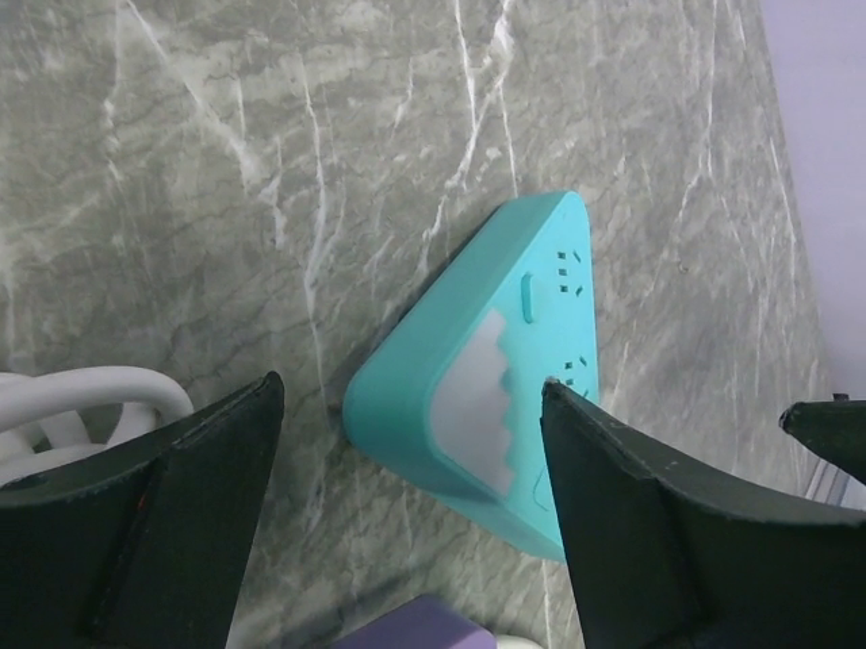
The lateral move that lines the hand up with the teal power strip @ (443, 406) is 0.4 inches to the right.
